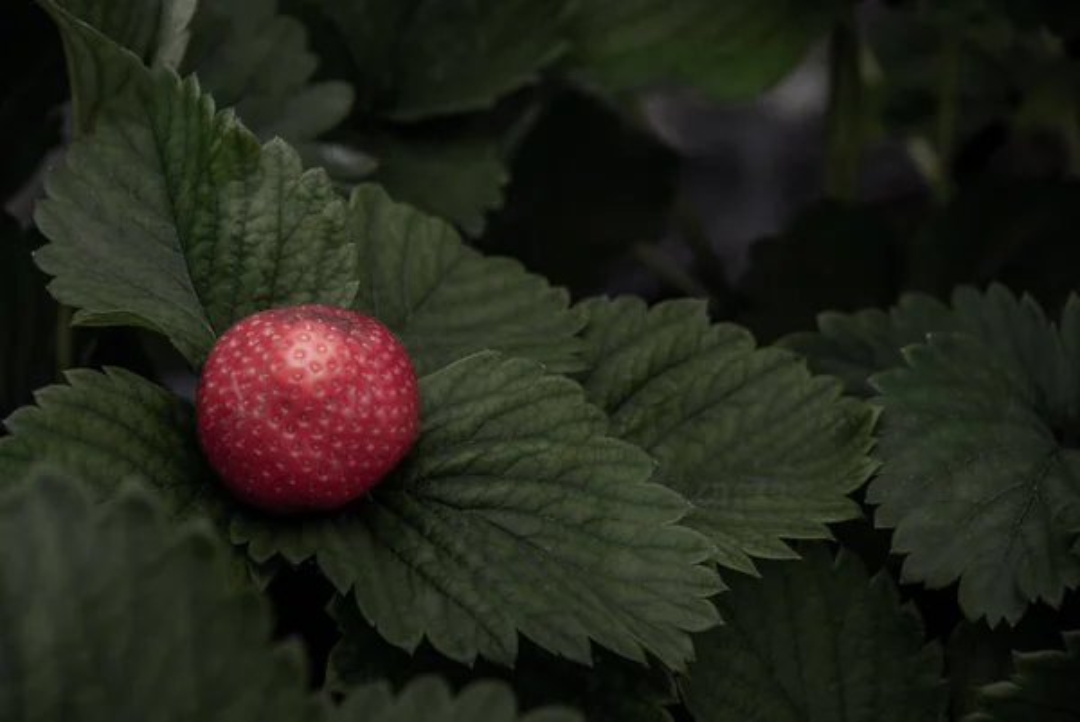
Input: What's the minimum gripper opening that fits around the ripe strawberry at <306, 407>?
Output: 29 mm.
